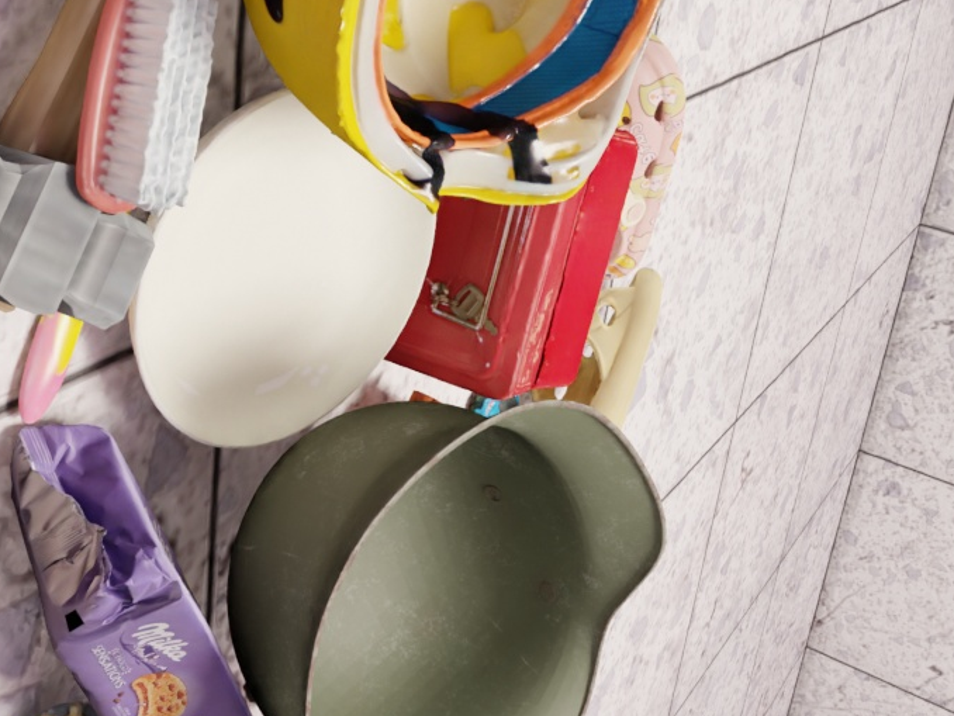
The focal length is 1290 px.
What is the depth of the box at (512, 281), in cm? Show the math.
Endpoints: (619, 131), (528, 392)
Real span: about 15.6 cm
Span in pixels = sqrt((619 - 528)^2 + (392 - 131)^2) = 276 px
Distance = focal length * real span / span in pixels = 1290 * 15.6 / 276 = 72.9 cm
